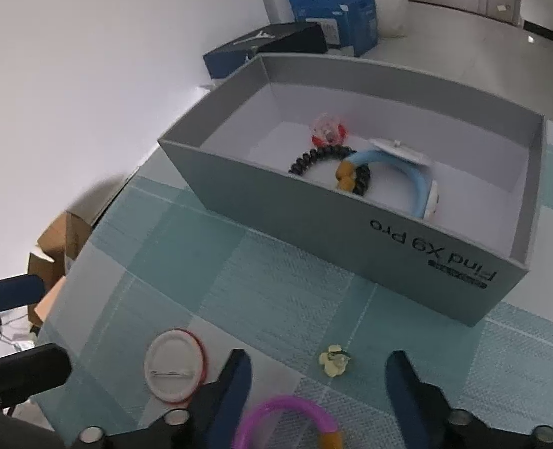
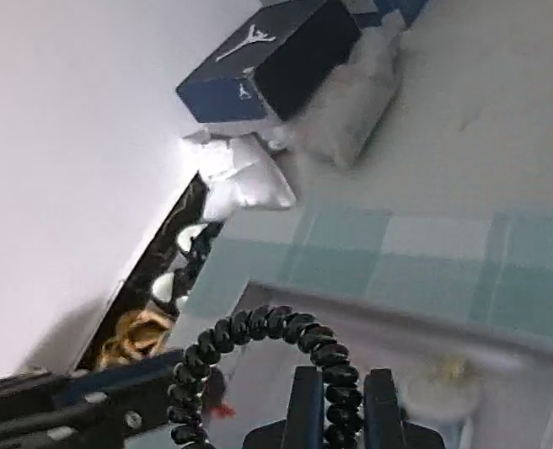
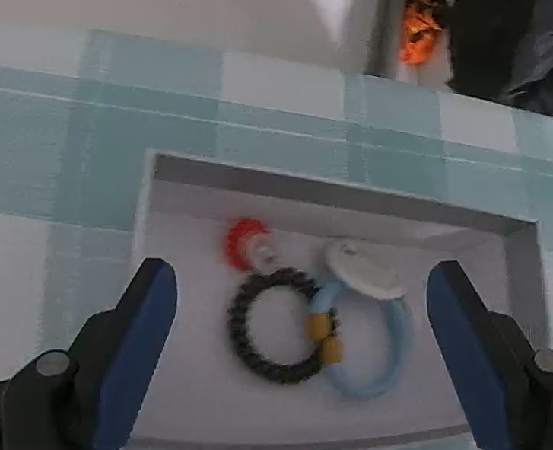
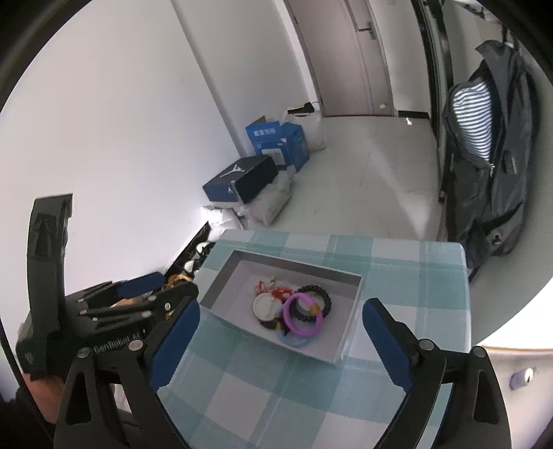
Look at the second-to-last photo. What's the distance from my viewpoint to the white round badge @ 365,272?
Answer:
21 cm
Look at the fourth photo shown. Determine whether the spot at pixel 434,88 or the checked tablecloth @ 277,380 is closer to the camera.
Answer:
The checked tablecloth @ 277,380
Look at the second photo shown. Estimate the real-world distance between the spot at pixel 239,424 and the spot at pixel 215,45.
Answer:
105 cm
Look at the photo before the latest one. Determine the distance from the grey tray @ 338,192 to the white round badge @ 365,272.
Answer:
5 cm
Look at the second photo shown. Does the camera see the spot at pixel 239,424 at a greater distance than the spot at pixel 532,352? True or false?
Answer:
True
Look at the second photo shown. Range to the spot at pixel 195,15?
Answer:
114 cm
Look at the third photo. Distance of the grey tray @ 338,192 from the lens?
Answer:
18 cm
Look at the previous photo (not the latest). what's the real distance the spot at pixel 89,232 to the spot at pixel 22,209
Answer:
3 cm
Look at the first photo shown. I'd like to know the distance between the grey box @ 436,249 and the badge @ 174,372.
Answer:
14 cm
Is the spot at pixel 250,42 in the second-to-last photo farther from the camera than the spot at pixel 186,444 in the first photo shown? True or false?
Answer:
True
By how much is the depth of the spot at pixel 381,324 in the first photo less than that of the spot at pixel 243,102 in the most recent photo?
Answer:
110 cm
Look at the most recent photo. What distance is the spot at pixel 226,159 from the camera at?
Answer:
120 cm
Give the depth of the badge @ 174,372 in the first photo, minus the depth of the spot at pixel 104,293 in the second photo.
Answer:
-92 cm
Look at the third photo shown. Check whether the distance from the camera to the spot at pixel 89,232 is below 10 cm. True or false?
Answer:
False
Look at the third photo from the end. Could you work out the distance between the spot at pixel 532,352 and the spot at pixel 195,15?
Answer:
113 cm
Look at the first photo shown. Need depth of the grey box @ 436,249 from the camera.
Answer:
9 cm
